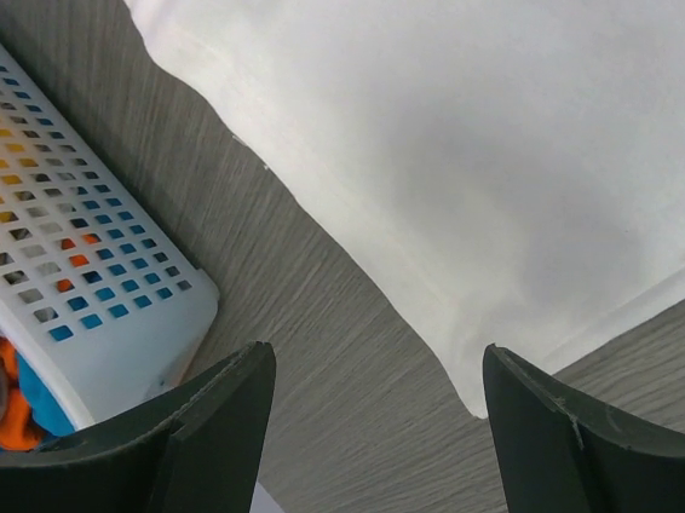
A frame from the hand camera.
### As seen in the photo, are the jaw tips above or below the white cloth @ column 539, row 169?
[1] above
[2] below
2

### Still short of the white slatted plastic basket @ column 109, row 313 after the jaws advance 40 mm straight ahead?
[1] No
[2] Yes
2

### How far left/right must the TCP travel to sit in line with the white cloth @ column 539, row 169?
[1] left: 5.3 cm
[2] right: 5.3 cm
2

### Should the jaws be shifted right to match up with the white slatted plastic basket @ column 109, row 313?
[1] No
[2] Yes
1

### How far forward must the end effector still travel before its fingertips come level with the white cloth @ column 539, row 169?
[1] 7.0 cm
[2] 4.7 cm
2

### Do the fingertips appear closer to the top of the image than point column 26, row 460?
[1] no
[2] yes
2

